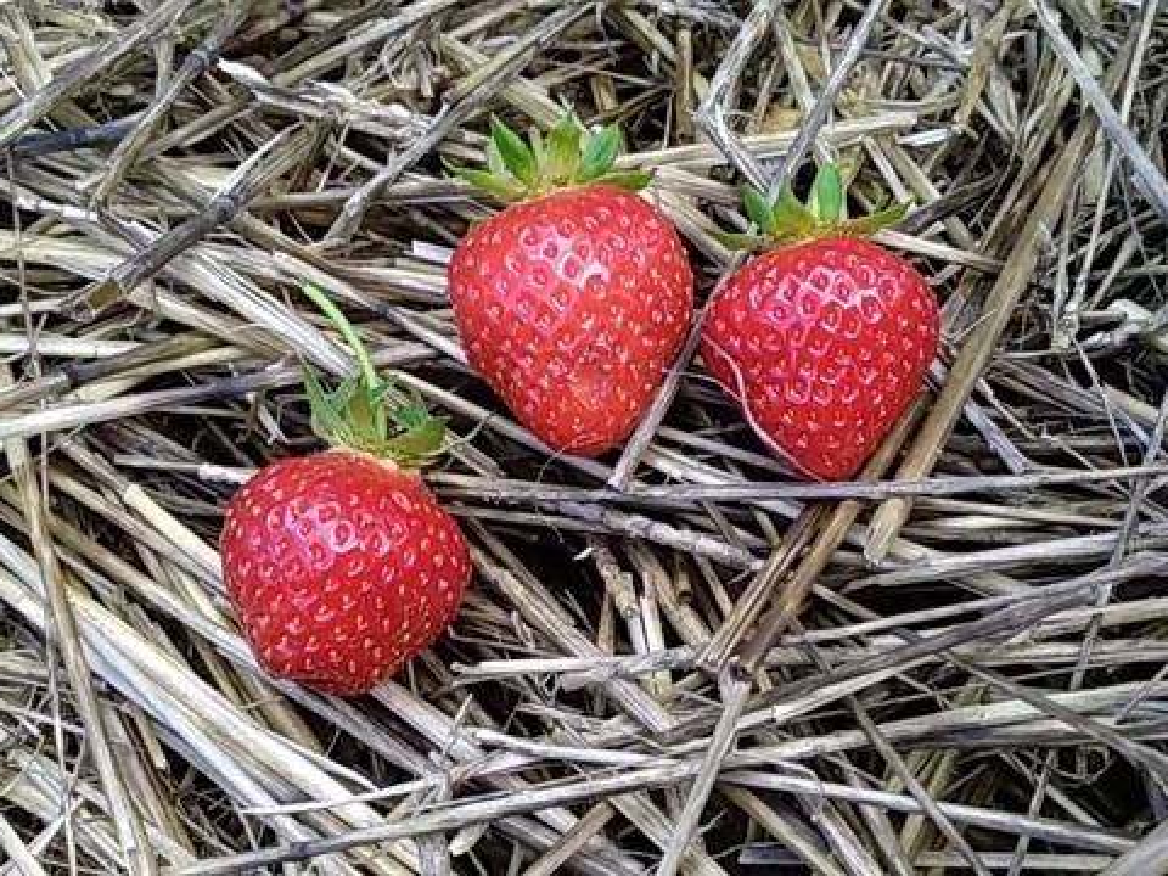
Query: To pick up the ripe strawberry located at [344, 543], how wide is it across?
Result: About 1.3 inches, judging by the image.
Query: how long the ripe strawberry located at [344, 543] is?
Result: 1.9 inches.
